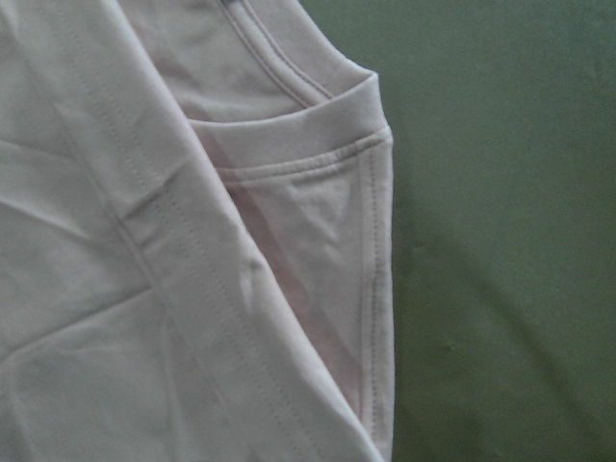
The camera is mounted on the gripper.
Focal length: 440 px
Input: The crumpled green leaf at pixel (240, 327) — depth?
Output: No crumpled green leaf in this image.
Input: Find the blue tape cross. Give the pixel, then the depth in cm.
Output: Blue tape cross not visible.
Input: distance from camera to the point at (500, 376)?
Output: About 15 cm.
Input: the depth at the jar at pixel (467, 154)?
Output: Not in the image.
Input: Along the viewing direction, how far away is the point at (270, 102)?
Output: About 16 cm.
